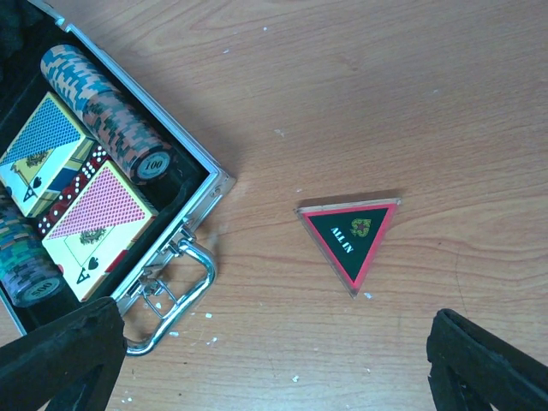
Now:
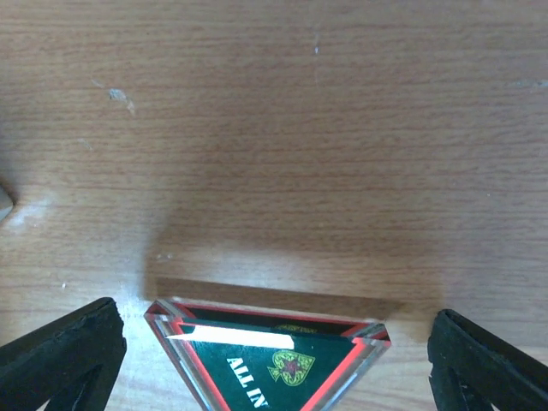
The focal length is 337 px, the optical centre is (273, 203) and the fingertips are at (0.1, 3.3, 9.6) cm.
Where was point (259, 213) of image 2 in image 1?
[336, 162]
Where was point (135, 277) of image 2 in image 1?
[286, 203]
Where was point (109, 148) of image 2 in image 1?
[274, 151]
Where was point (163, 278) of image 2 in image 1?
[299, 200]
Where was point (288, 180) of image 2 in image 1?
[345, 147]
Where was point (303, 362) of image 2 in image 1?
[366, 223]
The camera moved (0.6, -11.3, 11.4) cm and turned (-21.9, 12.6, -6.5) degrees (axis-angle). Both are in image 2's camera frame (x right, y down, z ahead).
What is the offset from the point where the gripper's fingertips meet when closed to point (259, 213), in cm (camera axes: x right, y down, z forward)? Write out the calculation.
Match in image 1: (336, 162)
Lens distortion: small
With the camera's turn undone = (336, 162) rotated by (21.9, -12.6, 6.5) degrees = (276, 24)
Parallax in y = 24 - 213 = -189 px
Pixels from centre = 24 - 203 = -179 px
Depth = (focal length * move down - pixels from centre * move ahead) / parallax = (337 * (-11.3) - (-179) * 11.4) / (-189) = (-3808.1 - (-2040.6)) / (-189) = -1767.5 / (-189) = 9.4 cm
Right of the camera = (x - centre x) * depth / focal length = (259 - 273) * 9.4 / 337 = -0.4 cm
Down from the camera = (y - centre y) * depth / focal length = (213 - 203) * 9.4 / 337 = 0.3 cm
Offset = (right, down, depth) - fingertips = (-0.4, 0.3, 9.4) - (0.1, 3.3, 9.6) = (-0.5, -3.0, -0.2) cm
If I closed now, would that point be between the fingertips? no
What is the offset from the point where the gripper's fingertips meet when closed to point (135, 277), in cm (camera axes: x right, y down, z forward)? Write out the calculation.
Match in image 1: (286, 203)
Lens distortion: small
With the camera's turn undone = (286, 203) rotated by (21.9, -12.6, 6.5) degrees = (216, 63)
Parallax in y = 63 - 277 = -214 px
Pixels from centre = 63 - 203 = -140 px
Depth = (focal length * move down - pixels from centre * move ahead) / parallax = (337 * (-11.3) - (-140) * 11.4) / (-214) = (-3808.1 - (-1596)) / (-214) = -2212.1 / (-214) = 10.3 cm
Right of the camera = (x - centre x) * depth / focal length = (135 - 273) * 10.3 / 337 = -4.2 cm
Down from the camera = (y - centre y) * depth / focal length = (277 - 203) * 10.3 / 337 = 2.3 cm
Offset = (right, down, depth) - fingertips = (-4.2, 2.3, 10.3) - (0.1, 3.3, 9.6) = (-4.3, -1.0, 0.7) cm
If I closed now, would that point be between the fingertips? maybe
